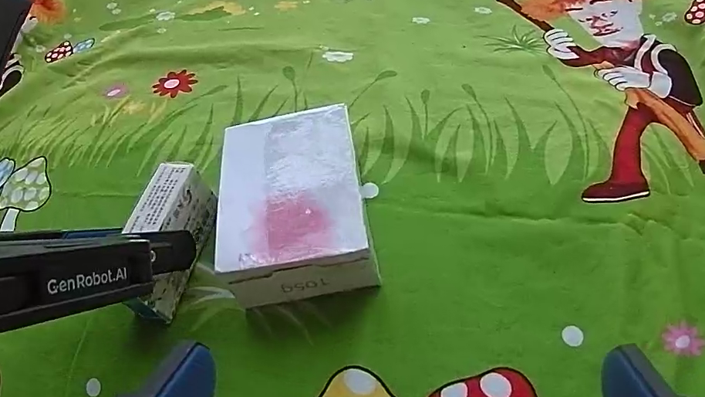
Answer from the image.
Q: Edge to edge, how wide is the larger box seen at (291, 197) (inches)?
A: It's about 2.6in across.
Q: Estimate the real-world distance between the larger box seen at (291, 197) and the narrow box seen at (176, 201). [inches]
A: I'd say 2.4in.
